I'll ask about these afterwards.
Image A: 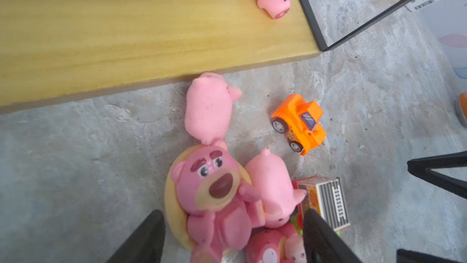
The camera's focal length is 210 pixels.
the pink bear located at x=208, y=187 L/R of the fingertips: left
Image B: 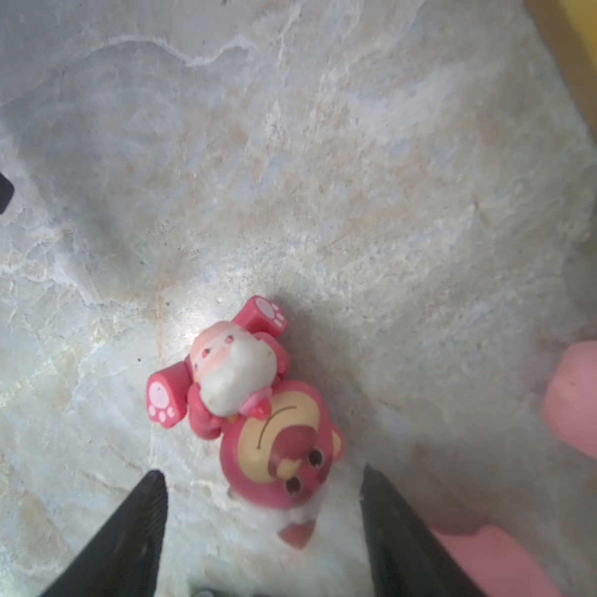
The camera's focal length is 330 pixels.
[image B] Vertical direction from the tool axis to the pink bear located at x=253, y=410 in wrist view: up
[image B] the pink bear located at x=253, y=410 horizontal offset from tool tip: left 0.2 cm
